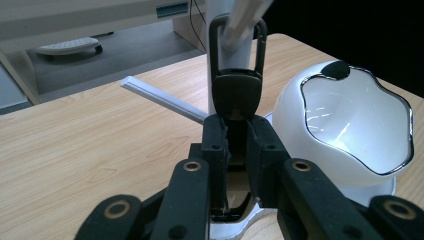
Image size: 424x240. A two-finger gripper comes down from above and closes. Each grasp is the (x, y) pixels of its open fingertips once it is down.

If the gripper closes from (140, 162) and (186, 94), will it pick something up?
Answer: Yes

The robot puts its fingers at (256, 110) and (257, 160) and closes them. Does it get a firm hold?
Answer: No

